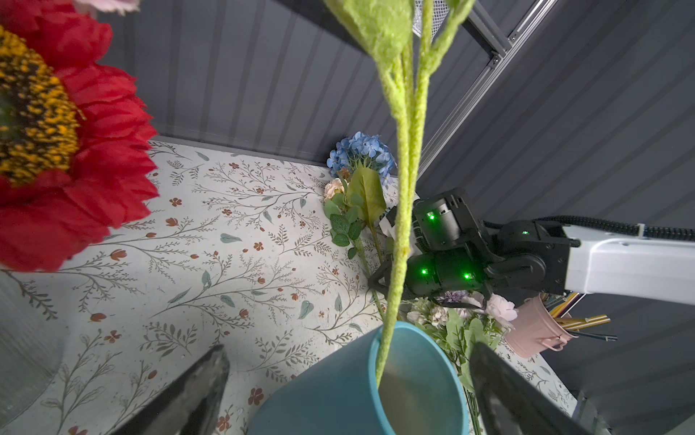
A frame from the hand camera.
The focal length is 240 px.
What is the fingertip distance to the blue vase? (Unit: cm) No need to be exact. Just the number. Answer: 7
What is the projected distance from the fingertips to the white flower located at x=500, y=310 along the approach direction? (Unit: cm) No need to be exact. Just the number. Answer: 21
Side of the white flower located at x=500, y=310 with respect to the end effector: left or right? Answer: right
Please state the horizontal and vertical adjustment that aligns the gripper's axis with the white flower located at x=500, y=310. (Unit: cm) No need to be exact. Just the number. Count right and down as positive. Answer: [24, 20]
